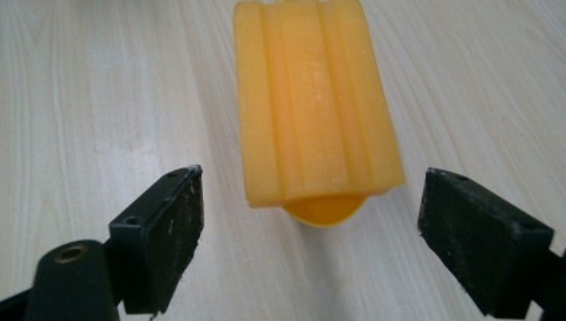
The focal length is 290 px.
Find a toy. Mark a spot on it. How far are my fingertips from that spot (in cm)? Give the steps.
Where the fingertips would meet: at (305, 177), depth: about 11.2 cm
Toy: at (314, 100), depth: about 13.8 cm
Ahead = object depth - fingertip depth = 13.8 - 11.2 = 2.6 cm
Right of the fingertips: about 0.6 cm
Down from the fingertips: about -3.5 cm
Straight-line distance = sqrt(ahead^2 + right^2 + down^2) = sqrt(2.6^2 + 0.6^2 + (-3.5)^2) = 4.4 cm
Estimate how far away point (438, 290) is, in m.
0.193
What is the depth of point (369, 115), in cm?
13.6
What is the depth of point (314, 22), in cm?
15.2
